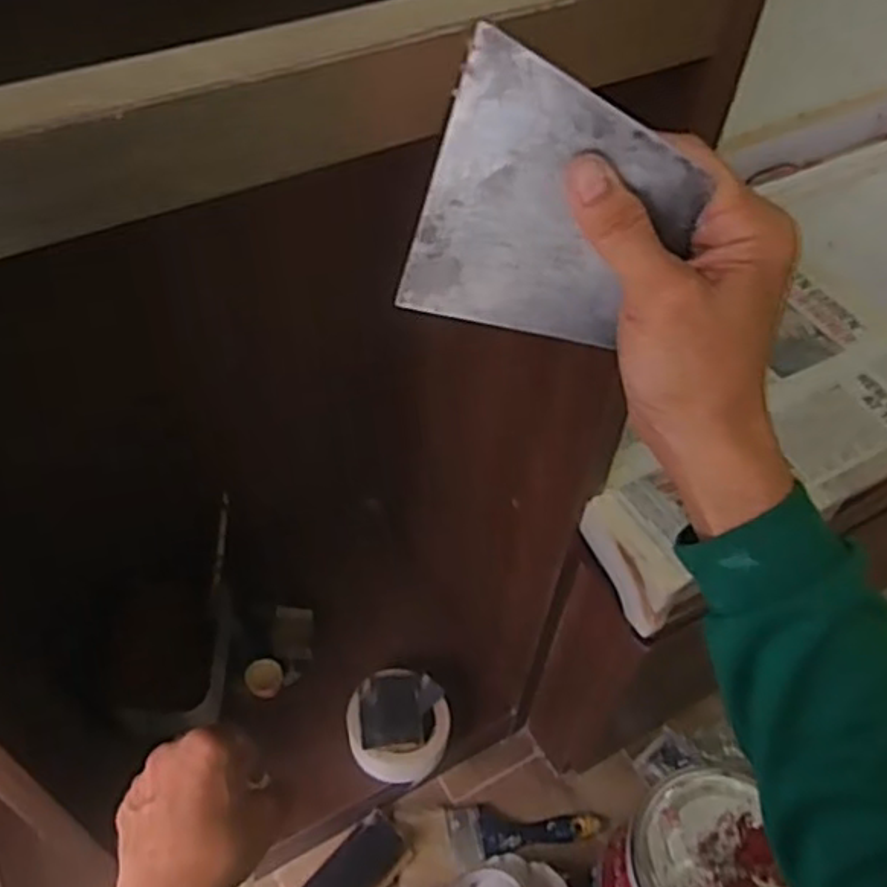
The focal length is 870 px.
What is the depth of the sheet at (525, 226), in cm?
33.1
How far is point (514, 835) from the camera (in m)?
0.92
